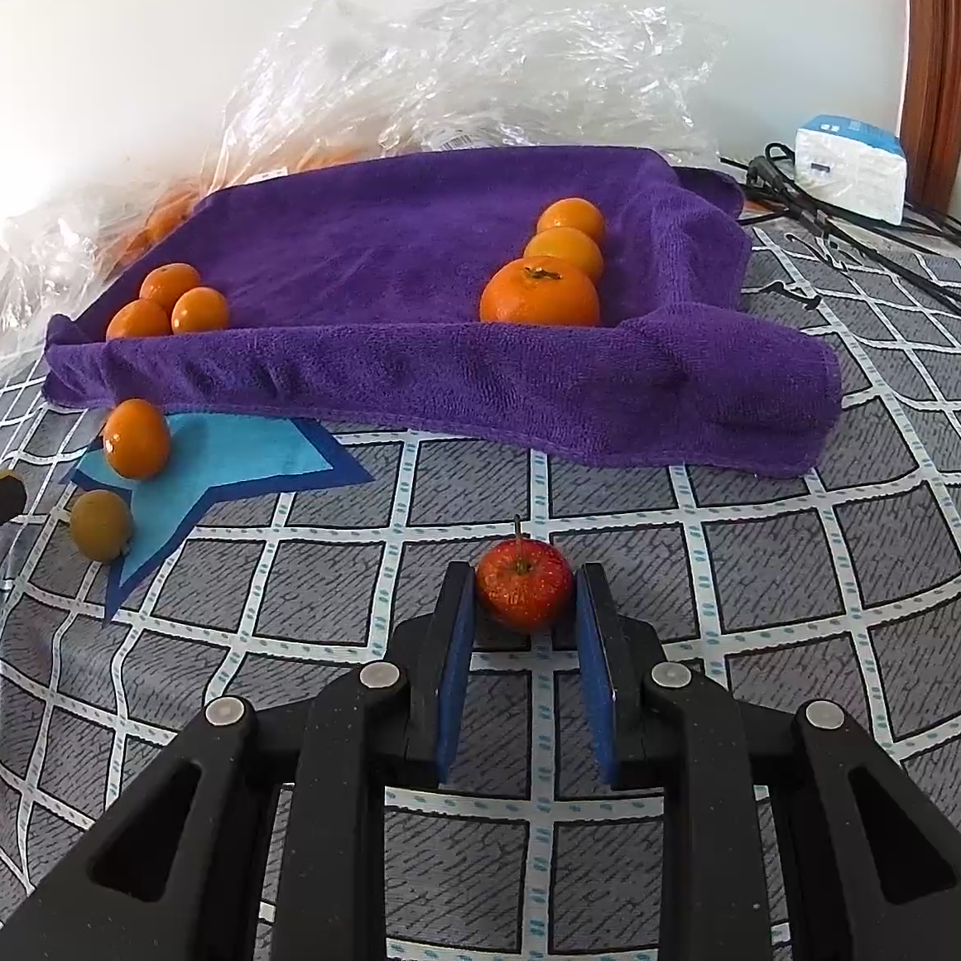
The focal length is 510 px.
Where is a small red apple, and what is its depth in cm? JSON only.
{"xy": [524, 584], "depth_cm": 10.9}
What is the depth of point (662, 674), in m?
0.07
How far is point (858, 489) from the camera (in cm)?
13.4
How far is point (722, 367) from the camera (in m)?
0.13
